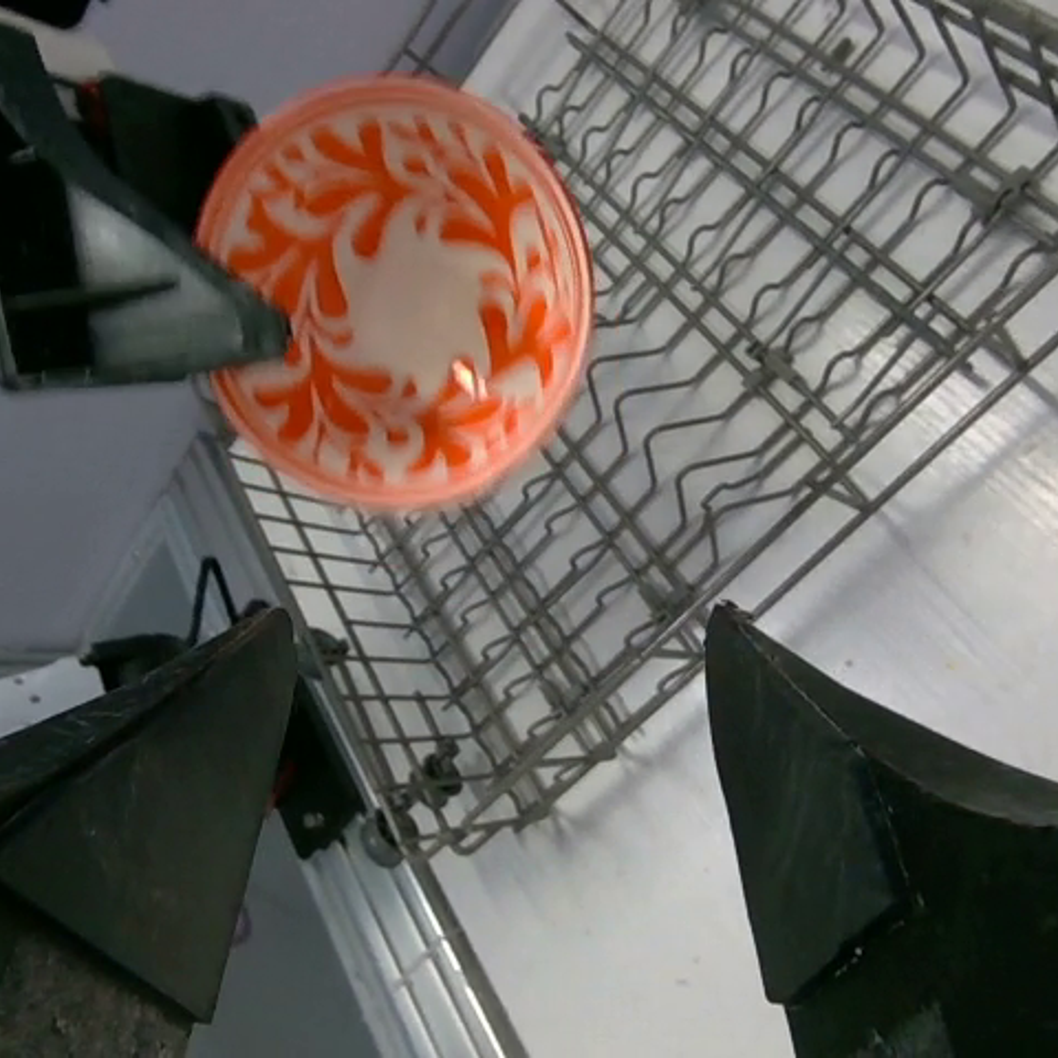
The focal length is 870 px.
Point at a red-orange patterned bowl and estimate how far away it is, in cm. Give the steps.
Position in the image: (389, 208)
Edges: (377, 79), (421, 508)
Size in pixels = sqrt((421 - 377)^2 + (508 - 79)^2) = 431 px
Real size: about 11.5 cm
Distance = focal length * real size / size in pixels = 870 * 11.5 / 431 = 23.2 cm
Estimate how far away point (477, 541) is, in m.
0.552
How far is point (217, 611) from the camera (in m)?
0.719
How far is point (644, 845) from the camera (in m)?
0.447
